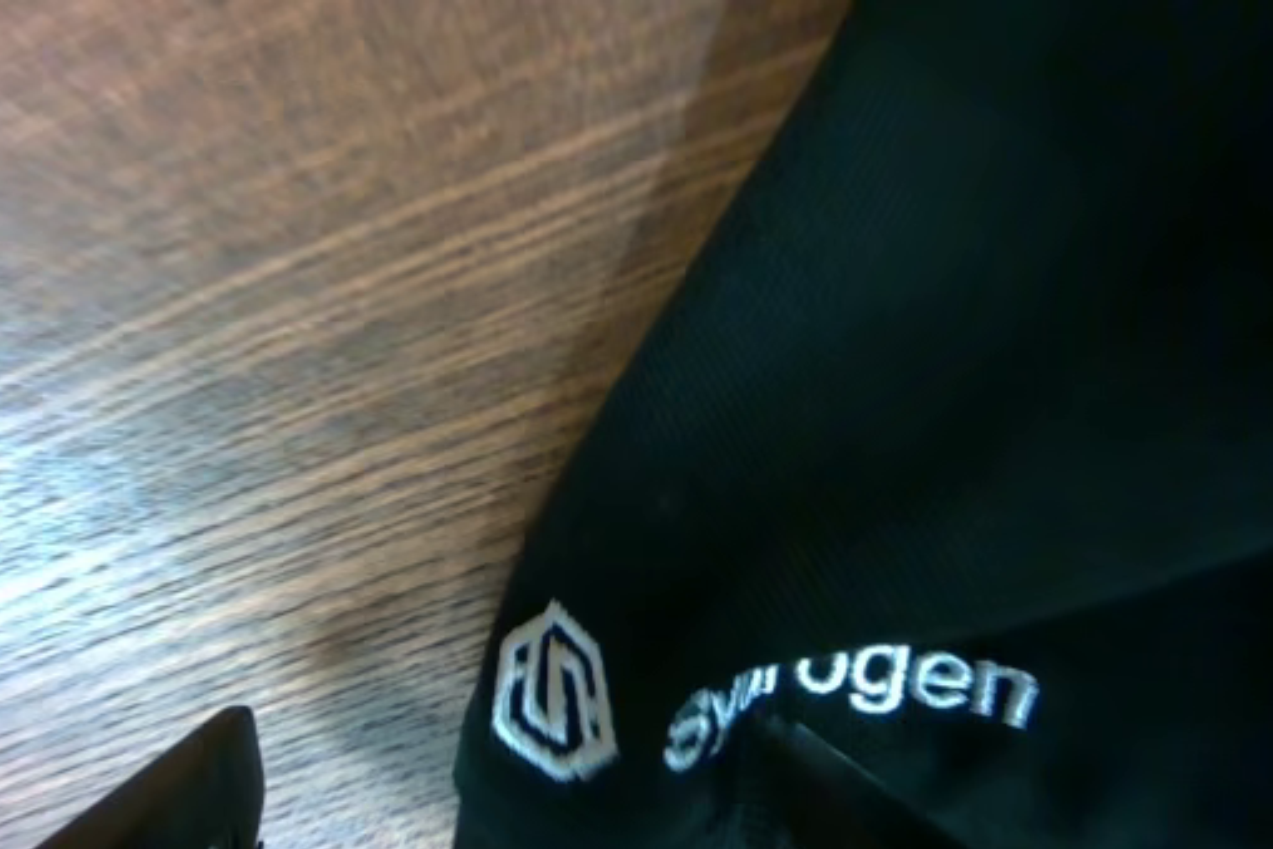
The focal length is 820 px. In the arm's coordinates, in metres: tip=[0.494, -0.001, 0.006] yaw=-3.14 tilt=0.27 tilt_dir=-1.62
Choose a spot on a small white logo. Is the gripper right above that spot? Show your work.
Small white logo: pixel (551, 704)
Going straight down, the gripper lands at: (515, 748)
Error right in the picture ≈ 0.004 m
Error up in the picture ≈ 0.007 m
Picture right, in the arm's axes = (cos(yaw), sin(yaw)) = (cos(-3.14), sin(-3.14)) = (-1.000, -0.002)
Picture up, in the arm's axes = (-sin(yaw), cos(yaw)) = (0.002, -1.000)
Move = error right × picture right + error up × picture up = 0.004 × (-1.000, -0.002) + 0.007 × (0.002, -1.000) = (-0.004, -0.007) m
New position = tip + move = (0.494, -0.001) + (-0.004, -0.007) = (0.490, -0.008) m
Length of the move = √((-0.004)² + (-0.007)²) = 0.008 m
Lined up (within 0.02 m)? 0.008 < 0.02, so yes
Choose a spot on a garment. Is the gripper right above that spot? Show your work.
Garment: pixel (930, 536)
Going straight down, the gripper lands at: (515, 748)
Error right in the picture ≈ 0.047 m
Error up in the picture ≈ 0.025 m
Picture right, in the arm's axes = (cos(yaw), sin(yaw)) = (cos(-3.14), sin(-3.14)) = (-1.000, -0.002)
Picture up, in the arm's axes = (-sin(yaw), cos(yaw)) = (0.002, -1.000)
Move = error right × picture right + error up × picture up = 0.047 × (-1.000, -0.002) + 0.025 × (0.002, -1.000) = (-0.047, -0.025) m
New position = tip + move = (0.494, -0.001) + (-0.047, -0.025) = (0.447, -0.026) m
Length of the move = √((-0.047)² + (-0.025)²) = 0.053 m
Lined up (within 0.02 m)? 0.053 ≥ 0.02, so no
